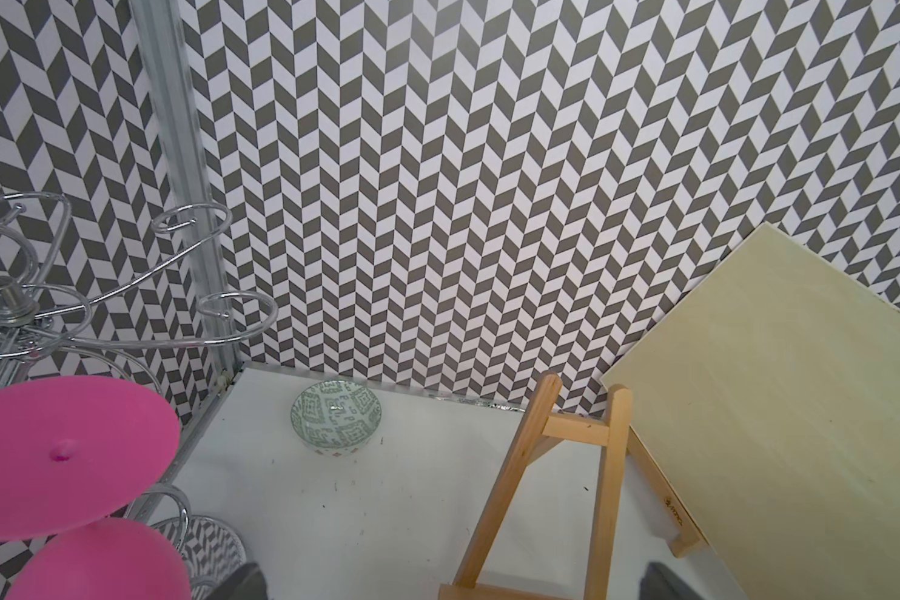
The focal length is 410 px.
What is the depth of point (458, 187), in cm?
52.5
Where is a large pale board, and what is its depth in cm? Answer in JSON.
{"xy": [808, 415], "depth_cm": 43.3}
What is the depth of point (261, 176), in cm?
54.2
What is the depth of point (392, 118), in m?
0.484
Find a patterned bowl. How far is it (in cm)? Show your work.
Location: (335, 415)
Edge pixels: (310, 448), (359, 384)
Apparent size = sqrt((359 - 310)^2 + (448 - 384)^2) = 81 px
Actual size ≈ 12.1 cm
Distance = focal length * actual size / apparent size = 410 * 12.1 / 81 = 61.2 cm
